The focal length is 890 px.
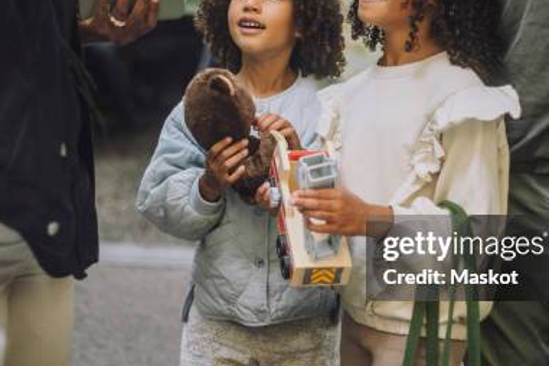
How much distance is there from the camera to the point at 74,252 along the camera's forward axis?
121 centimetres

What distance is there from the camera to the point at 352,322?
1420 millimetres

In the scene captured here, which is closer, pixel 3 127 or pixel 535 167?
pixel 3 127

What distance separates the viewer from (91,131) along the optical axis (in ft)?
4.30

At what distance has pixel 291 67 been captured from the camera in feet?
4.97

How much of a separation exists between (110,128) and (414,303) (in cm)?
163

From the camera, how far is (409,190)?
50.9 inches

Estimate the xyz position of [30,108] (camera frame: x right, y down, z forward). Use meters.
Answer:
(-0.31, -0.09, 1.13)

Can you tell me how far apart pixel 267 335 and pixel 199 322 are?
0.13 meters

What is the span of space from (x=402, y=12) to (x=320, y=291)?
0.47m

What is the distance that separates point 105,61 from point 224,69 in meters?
1.65

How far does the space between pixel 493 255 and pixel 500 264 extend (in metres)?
0.04

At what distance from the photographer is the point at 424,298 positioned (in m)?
1.28

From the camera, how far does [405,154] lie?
1.32 meters

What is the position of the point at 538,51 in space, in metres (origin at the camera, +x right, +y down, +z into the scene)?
(0.40, -0.20, 1.32)

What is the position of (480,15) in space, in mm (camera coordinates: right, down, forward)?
(314, -256, 1348)

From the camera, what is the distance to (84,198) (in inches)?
49.0

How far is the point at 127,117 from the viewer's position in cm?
275

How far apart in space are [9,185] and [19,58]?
0.16 metres

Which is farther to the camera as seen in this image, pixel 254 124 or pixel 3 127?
pixel 254 124

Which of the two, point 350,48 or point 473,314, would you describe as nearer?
point 473,314
